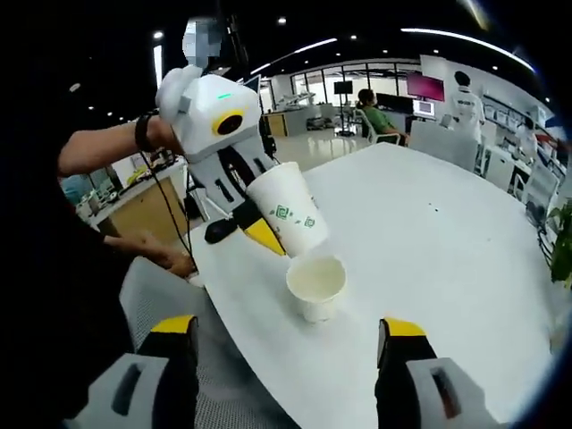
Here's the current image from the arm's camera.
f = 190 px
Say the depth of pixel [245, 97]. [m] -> 0.113 m
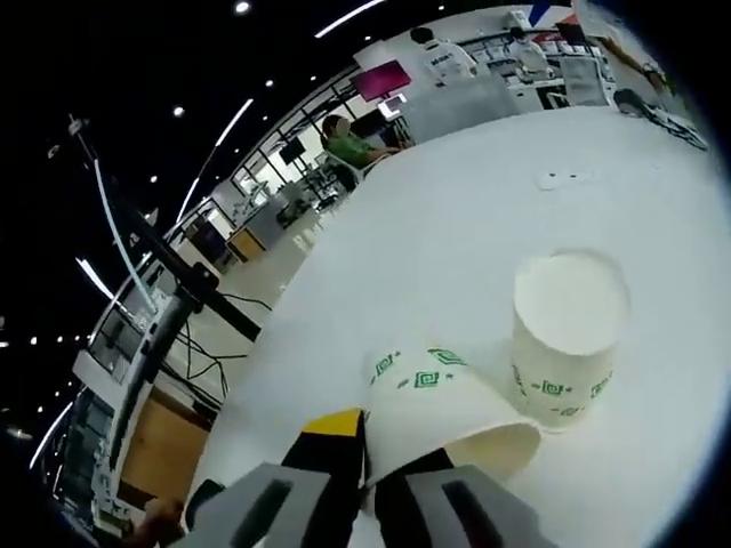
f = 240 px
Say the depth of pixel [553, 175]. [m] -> 0.241 m
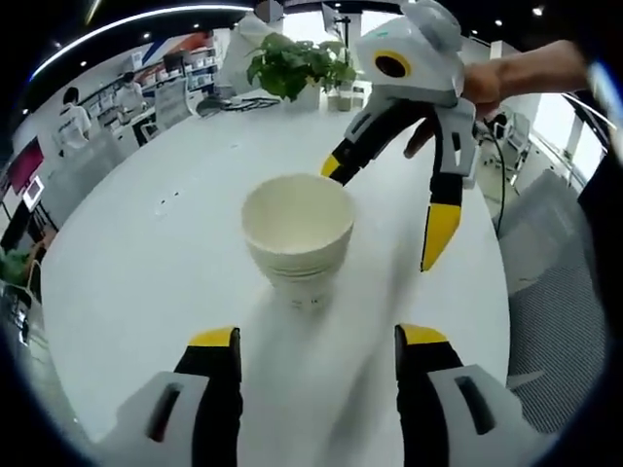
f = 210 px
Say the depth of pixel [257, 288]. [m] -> 0.216 m
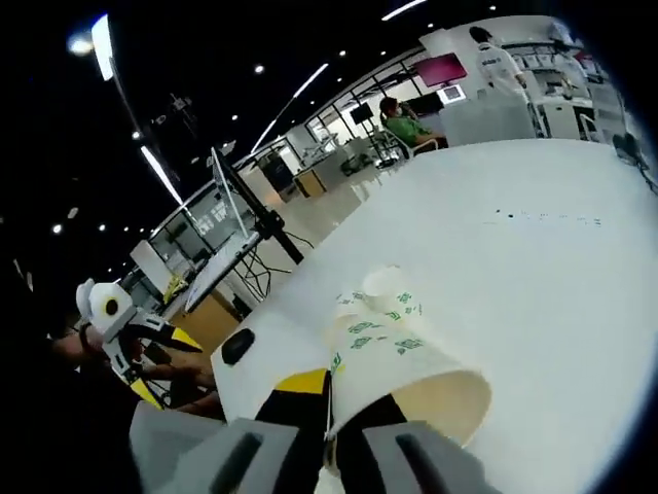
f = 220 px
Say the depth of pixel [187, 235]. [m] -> 4.845 m
